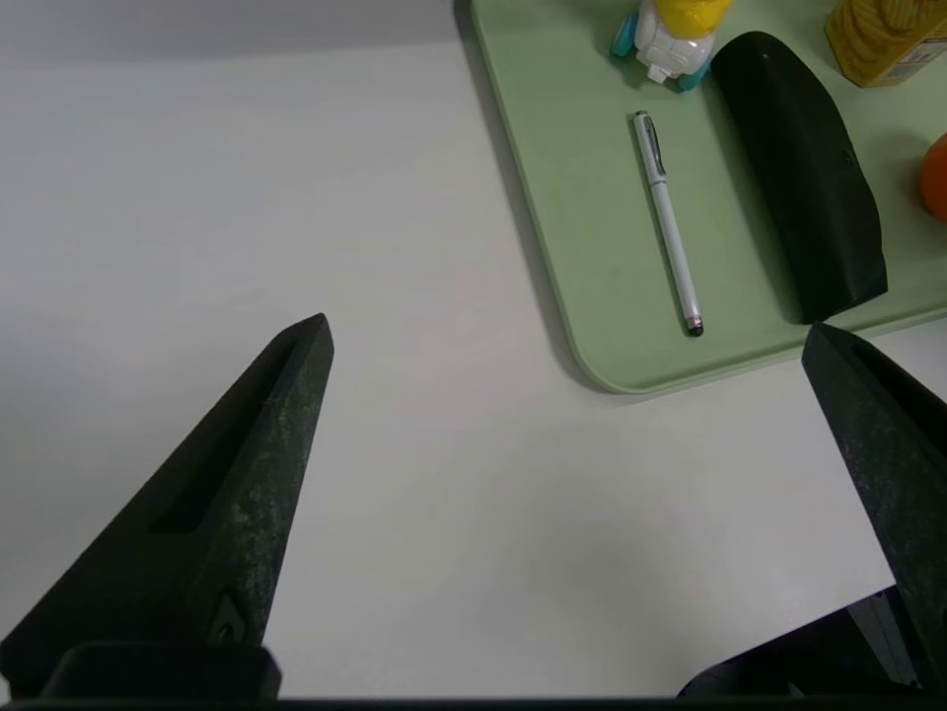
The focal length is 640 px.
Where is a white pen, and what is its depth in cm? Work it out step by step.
Pixel: (647, 136)
Opposite edges: (640, 111), (697, 335)
Size in the image = sqrt((697 - 640)^2 + (335 - 111)^2) = 231 px
Real size: about 13.8 cm
Depth = focal length * real size / size in the image = 640 * 13.8 / 231 = 38.2 cm
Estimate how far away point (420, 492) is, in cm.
30.1
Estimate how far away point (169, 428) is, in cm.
27.8
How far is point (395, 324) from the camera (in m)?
0.316
